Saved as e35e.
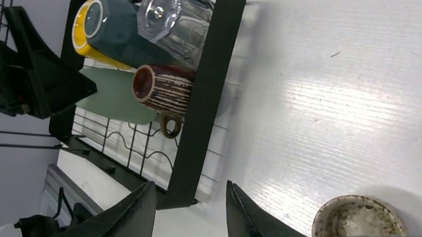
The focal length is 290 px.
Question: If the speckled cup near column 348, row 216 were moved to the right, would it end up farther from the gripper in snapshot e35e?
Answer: Yes.

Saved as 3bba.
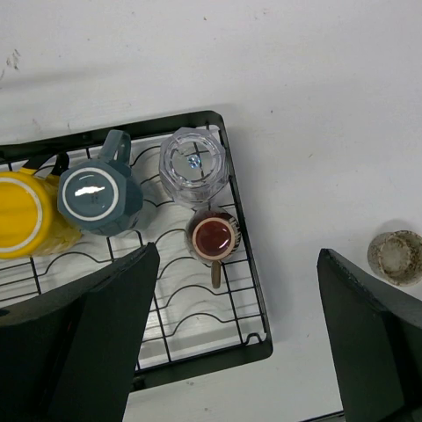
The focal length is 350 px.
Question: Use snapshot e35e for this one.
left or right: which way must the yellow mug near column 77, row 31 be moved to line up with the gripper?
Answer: right

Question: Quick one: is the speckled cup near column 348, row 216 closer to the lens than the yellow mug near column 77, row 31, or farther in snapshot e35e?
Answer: closer

